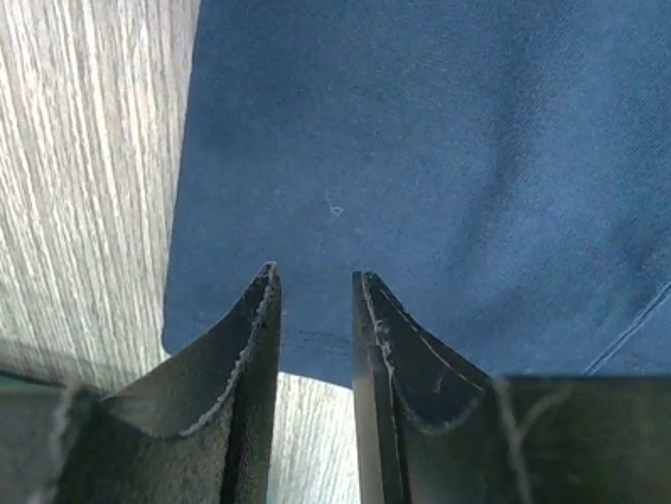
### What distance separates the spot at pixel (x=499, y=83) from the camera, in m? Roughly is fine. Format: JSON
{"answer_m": 0.15}

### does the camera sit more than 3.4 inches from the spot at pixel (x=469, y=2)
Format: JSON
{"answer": true}

